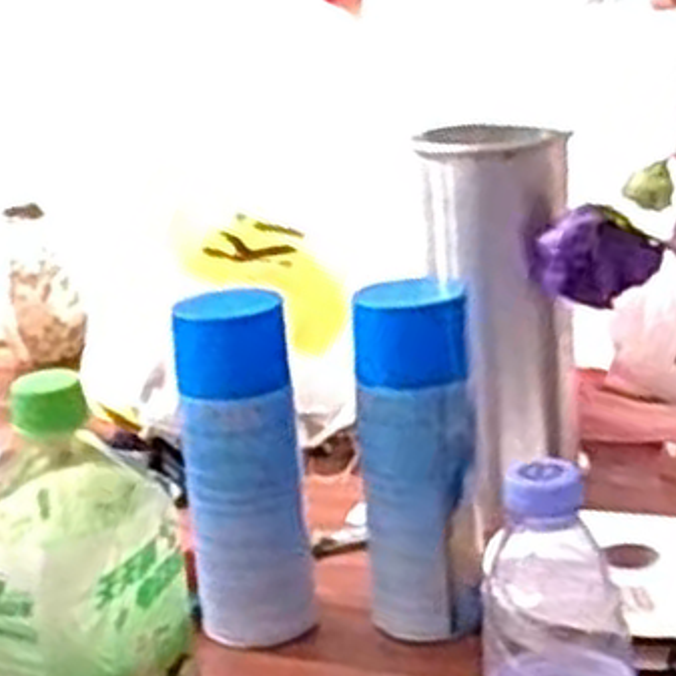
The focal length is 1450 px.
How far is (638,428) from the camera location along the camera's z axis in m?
1.051

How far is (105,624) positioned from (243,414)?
232mm

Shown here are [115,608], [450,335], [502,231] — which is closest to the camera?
[115,608]

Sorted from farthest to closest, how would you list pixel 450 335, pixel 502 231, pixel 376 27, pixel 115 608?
pixel 376 27, pixel 502 231, pixel 450 335, pixel 115 608

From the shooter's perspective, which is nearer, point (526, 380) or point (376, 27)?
point (526, 380)

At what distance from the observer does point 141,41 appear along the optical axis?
77.67 inches

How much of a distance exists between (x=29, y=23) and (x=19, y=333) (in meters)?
0.784

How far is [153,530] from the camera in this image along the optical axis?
1.999ft

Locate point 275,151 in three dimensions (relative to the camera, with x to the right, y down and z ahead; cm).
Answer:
(-8.4, -25.3, 195.8)

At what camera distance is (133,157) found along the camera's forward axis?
6.627ft

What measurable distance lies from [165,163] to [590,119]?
588 mm

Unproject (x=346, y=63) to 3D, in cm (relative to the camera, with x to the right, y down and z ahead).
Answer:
(1.0, -36.1, 189.7)

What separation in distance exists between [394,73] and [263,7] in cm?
19.5

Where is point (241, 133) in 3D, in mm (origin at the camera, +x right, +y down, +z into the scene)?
(-132, -280, 1974)

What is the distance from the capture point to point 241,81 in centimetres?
194.9

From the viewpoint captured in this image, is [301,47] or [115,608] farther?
[301,47]

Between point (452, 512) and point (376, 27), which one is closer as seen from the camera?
point (452, 512)

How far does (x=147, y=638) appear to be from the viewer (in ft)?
1.985

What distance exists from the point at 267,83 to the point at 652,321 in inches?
38.48

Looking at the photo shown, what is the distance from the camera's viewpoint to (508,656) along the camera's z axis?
0.646 meters

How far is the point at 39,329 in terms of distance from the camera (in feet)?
4.400

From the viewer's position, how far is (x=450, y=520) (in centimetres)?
79.2

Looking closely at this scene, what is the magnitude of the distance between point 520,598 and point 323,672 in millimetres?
210
